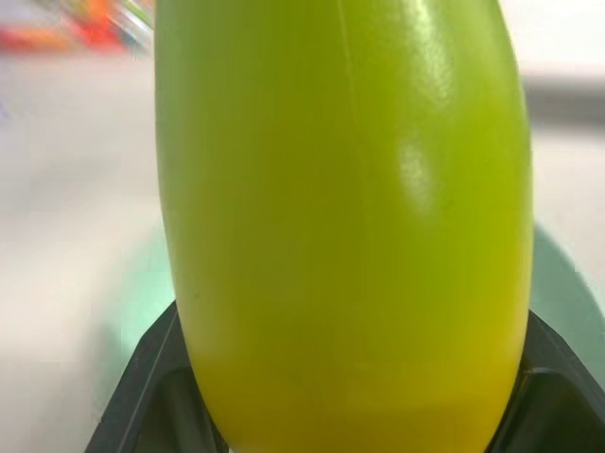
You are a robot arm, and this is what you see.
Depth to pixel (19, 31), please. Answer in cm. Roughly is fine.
33 cm
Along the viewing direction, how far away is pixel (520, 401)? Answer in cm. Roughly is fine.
6 cm
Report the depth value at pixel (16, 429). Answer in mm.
143 mm
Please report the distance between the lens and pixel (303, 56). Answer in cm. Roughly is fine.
5 cm
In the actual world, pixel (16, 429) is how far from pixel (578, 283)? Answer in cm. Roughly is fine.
23 cm
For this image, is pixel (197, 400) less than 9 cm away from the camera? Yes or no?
yes
